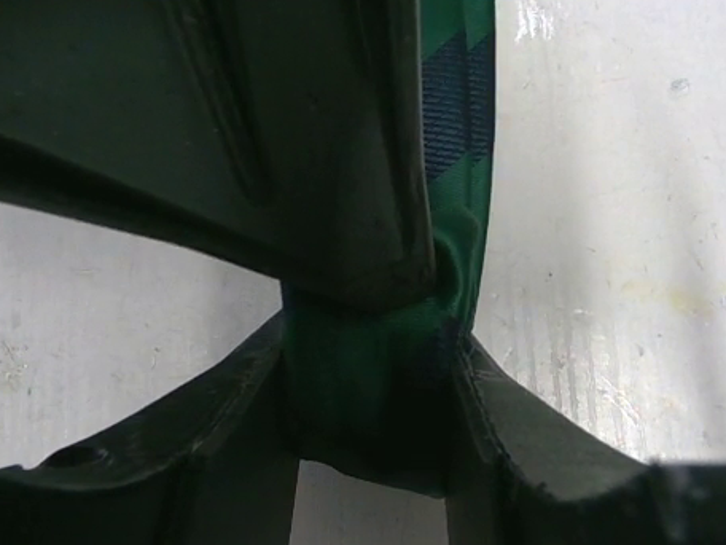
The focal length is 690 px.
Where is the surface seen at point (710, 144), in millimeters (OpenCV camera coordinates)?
(84, -31, 162)

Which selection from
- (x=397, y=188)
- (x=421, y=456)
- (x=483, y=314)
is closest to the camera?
(x=397, y=188)

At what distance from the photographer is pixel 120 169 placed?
8.5 centimetres

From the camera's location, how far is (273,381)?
11.3cm

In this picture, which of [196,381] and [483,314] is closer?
[196,381]

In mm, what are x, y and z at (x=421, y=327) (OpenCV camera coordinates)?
(10, 9, 114)

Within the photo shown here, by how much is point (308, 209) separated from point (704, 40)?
12.7 centimetres

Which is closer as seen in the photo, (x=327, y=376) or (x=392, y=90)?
(x=392, y=90)

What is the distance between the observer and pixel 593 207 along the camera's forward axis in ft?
0.524

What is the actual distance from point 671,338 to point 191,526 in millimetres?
121

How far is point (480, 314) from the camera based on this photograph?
0.156 m

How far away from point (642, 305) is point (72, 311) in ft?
0.423

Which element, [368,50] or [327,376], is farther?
[327,376]

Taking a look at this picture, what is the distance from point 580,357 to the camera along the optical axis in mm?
154

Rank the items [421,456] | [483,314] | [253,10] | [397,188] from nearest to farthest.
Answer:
[253,10], [397,188], [421,456], [483,314]

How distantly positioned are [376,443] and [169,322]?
0.062 meters

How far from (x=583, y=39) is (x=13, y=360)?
153 millimetres

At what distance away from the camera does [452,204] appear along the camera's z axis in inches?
5.96

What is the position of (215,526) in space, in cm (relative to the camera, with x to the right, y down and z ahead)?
(-1.7, 2.9, 8.2)

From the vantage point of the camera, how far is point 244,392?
3.87 inches

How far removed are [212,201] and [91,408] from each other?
82mm

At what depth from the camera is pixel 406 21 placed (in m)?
0.077

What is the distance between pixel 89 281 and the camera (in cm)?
15.7
